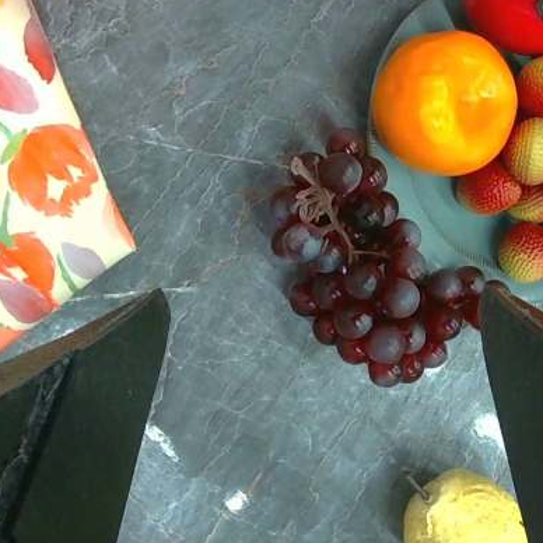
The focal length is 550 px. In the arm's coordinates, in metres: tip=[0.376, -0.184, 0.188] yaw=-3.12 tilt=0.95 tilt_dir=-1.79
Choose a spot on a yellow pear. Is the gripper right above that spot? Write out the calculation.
Yellow pear: pixel (468, 526)
Going straight down, the gripper lands at: (231, 276)
Gap right in the image ≈ 0.123 m
Gap up in the image ≈ -0.141 m
Image right, in the arm's axes = (cos(yaw), sin(yaw)) = (cos(-3.12), sin(-3.12)) = (-1.000, -0.022)
Image up, in the arm's axes = (-sin(yaw), cos(yaw)) = (0.022, -1.000)
Move = gap right × image right + gap up × image up = 0.123 × (-1.000, -0.022) + (-0.141) × (0.022, -1.000) = (-0.126, 0.138) m
Target = tip + move = (0.376, -0.184) + (-0.126, 0.138) = (0.250, -0.046) m
Distance to move = √((-0.126)² + 0.138²) = 0.187 m
Lined up (within 0.02 m)? 0.187 ≥ 0.02, so no
